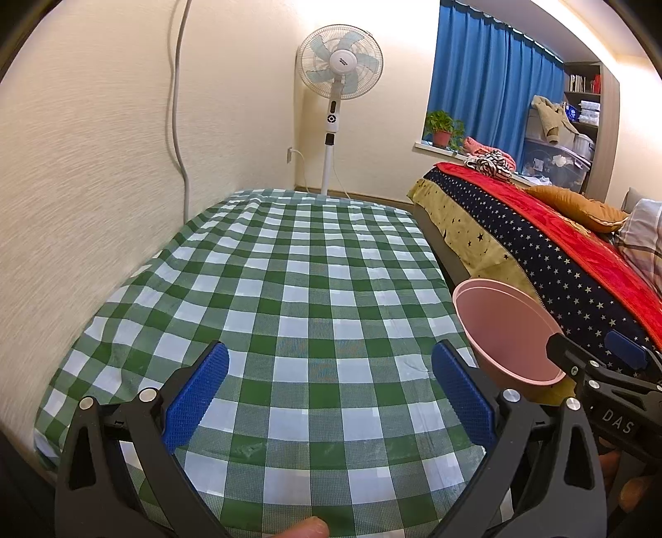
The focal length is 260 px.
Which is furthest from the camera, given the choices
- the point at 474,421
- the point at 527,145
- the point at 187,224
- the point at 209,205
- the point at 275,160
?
the point at 527,145

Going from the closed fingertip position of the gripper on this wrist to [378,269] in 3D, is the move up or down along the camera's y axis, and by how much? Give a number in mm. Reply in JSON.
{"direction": "up", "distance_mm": 36}

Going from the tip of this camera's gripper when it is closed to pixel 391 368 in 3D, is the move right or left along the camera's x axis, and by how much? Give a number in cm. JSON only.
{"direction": "right", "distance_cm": 6.1}

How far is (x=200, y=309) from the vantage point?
0.270m

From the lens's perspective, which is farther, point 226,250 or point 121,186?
point 226,250

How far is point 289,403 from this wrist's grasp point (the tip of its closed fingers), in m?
0.111

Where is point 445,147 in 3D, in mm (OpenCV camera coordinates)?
(902, -967, 1691)

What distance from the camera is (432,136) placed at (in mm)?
1693

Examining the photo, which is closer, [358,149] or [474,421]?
[474,421]

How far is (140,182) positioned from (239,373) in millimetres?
301

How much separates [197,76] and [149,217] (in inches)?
10.88

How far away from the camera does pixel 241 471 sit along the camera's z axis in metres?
0.135

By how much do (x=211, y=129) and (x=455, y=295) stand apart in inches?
22.63

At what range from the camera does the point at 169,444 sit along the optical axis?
0.170ft

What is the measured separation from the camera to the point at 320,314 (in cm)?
30.0

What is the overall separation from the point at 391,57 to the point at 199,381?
1786 millimetres

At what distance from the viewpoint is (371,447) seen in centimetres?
16.7

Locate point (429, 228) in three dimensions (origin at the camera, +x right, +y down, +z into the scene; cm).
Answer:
(43.5, -18.4, 106.1)

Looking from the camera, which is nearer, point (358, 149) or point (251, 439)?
point (251, 439)

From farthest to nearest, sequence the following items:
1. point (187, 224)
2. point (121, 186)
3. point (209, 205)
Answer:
point (209, 205) → point (187, 224) → point (121, 186)

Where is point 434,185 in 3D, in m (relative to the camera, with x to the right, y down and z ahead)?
(0.471, -0.385, 1.048)

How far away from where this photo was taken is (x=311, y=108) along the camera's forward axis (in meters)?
1.378

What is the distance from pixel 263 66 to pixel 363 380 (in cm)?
88.2

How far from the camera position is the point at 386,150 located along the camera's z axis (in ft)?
4.949

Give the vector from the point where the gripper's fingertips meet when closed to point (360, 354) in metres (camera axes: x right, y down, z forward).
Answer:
(0.031, 0.053, 0.123)

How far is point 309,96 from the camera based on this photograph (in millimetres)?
1335

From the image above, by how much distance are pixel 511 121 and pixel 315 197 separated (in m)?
2.476
